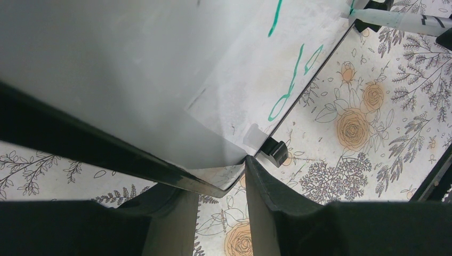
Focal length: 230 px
I want to know how far the whiteboard at pixel [170, 71] is from the camera. (Unit: inches) Answer in a sentence.

Measured from the camera, the whiteboard at pixel [170, 71] is 1.8 inches away.

What is the distance between the camera and the white marker at pixel [409, 22], in inches? Answer in a sentence.

In this image, the depth of the white marker at pixel [409, 22] is roughly 5.3 inches.

